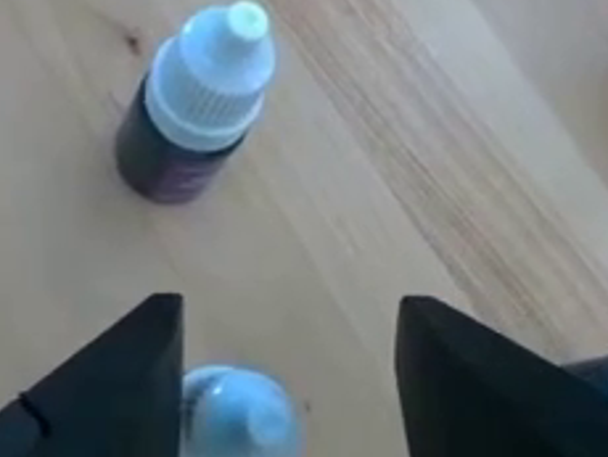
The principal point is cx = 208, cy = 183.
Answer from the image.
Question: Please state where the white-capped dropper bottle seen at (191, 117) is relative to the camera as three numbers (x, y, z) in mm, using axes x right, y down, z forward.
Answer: [-2, -9, 125]

